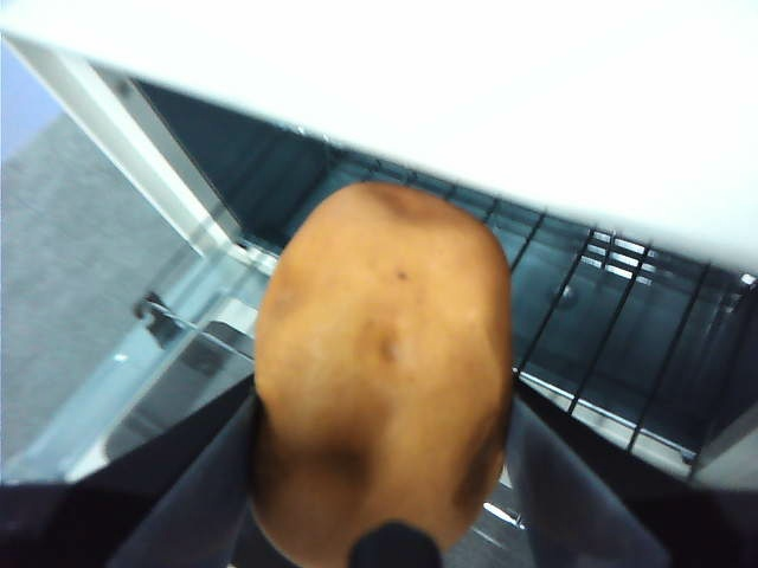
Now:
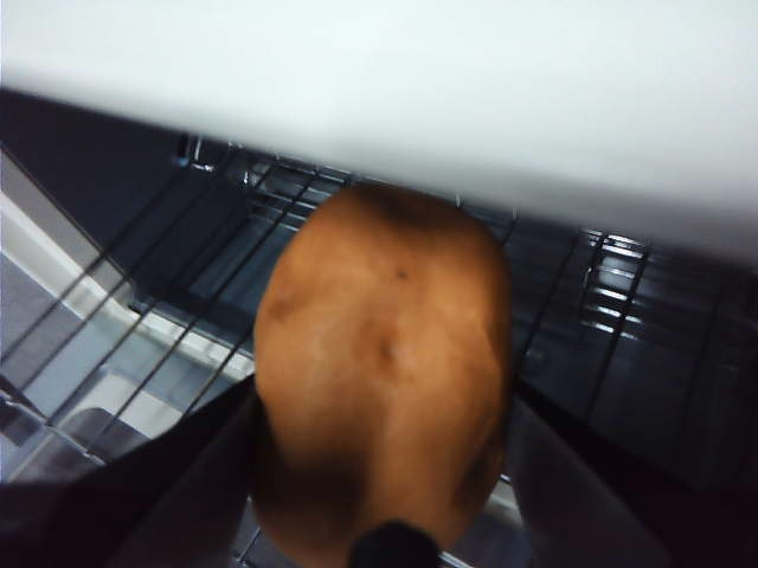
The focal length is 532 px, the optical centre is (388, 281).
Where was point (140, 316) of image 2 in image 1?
[249, 252]
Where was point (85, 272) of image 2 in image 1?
[210, 216]
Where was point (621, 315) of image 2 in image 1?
[638, 263]
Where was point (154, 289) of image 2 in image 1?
[258, 230]
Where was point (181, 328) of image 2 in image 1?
hidden
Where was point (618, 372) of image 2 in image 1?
[631, 307]
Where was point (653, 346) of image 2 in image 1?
[661, 288]
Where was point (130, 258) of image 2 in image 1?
[242, 206]
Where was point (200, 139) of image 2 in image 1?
hidden
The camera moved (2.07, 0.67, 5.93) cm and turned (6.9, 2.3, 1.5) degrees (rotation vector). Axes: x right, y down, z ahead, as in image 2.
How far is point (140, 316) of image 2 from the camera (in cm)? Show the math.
Match in image 1: (249, 252)
Lens distortion: small
With the camera's turn undone = (249, 252) rotated by (-6.9, -2.3, -1.5) degrees = (226, 320)
Disparity in x = 226 - 140 = 86 px
Pixels from centre = 226 - 388 = -162 px
Depth = (focal length · move right - pixels from centre · move ahead) / disparity = (532 · 2.07 - (-162) · 5.93) / 86 = (1101.24 - (-960.66)) / 86 = 2061.9 / 86 = 24.0 cm
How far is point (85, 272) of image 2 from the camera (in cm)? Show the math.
Match in image 1: (210, 216)
Lens distortion: small
With the camera's turn undone = (210, 216) rotated by (-6.9, -2.3, -1.5) degrees = (186, 285)
Disparity in x = 186 - 85 = 101 px
Pixels from centre = 186 - 388 = -202 px
Depth = (focal length · move right - pixels from centre · move ahead) / disparity = (532 · 2.07 - (-202) · 5.93) / 101 = (1101.24 - (-1197.86)) / 101 = 2299.1 / 101 = 22.8 cm
